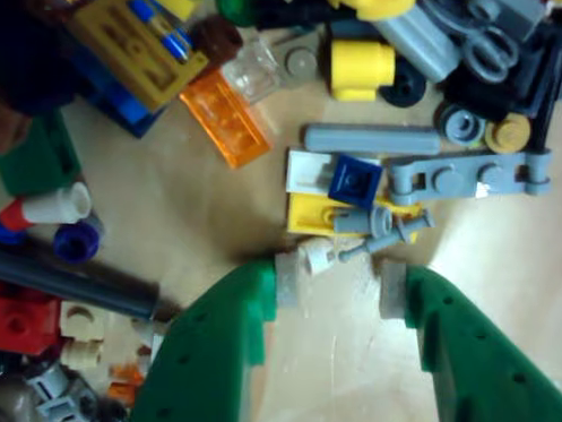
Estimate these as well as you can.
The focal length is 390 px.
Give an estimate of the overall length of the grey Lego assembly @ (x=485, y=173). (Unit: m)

0.033 m

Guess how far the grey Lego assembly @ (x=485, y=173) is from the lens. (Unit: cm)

8.3 cm

